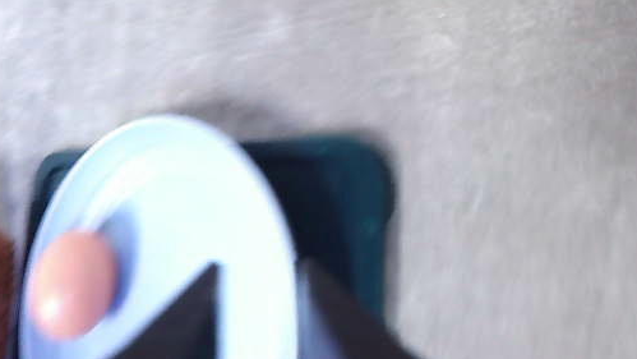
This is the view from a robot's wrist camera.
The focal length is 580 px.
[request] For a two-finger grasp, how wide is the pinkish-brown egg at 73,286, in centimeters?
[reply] I'd put it at 4.5 cm.
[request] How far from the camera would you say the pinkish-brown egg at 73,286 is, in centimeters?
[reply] The camera is 31.4 cm from the pinkish-brown egg at 73,286.
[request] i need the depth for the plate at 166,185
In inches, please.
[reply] Depth: 12.5 in.
